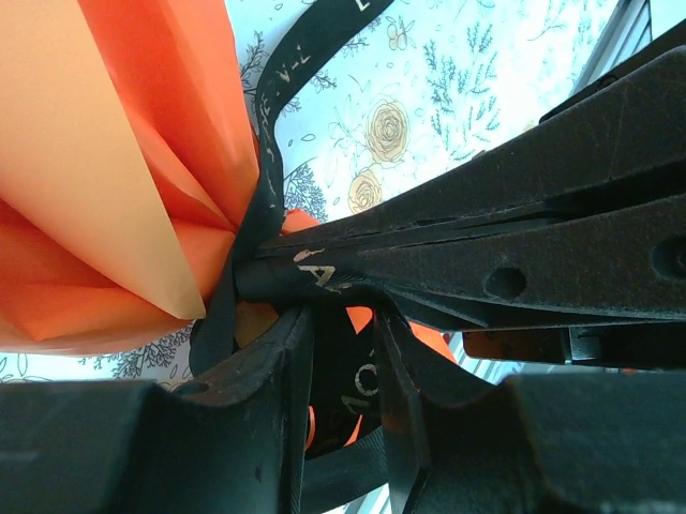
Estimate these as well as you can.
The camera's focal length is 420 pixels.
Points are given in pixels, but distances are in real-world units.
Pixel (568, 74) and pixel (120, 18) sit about 41.4 centimeters from each other.
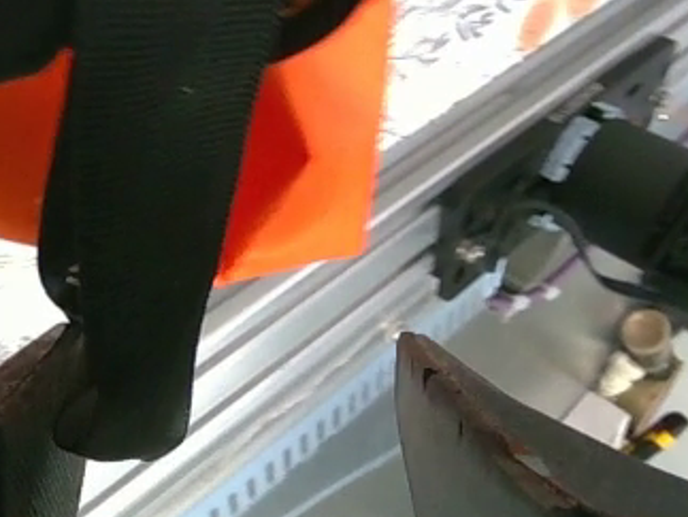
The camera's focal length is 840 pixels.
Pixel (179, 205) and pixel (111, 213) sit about 0.7 centimeters from each other.
